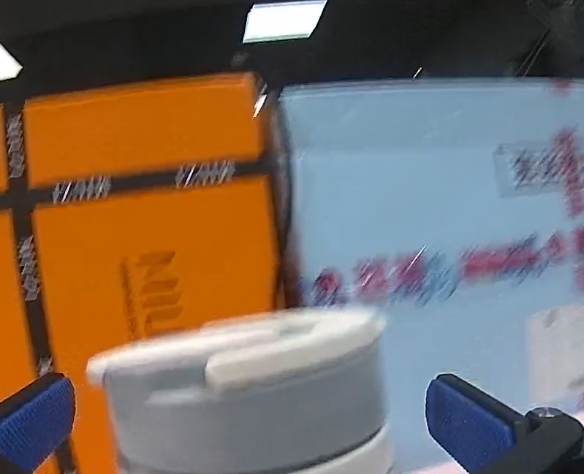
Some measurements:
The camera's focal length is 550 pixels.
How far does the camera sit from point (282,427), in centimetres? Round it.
11
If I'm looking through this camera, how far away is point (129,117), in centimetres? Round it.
33
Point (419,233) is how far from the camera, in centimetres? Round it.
38
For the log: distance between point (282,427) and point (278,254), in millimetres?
241
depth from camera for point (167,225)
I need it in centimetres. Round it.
33
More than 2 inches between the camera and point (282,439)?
yes
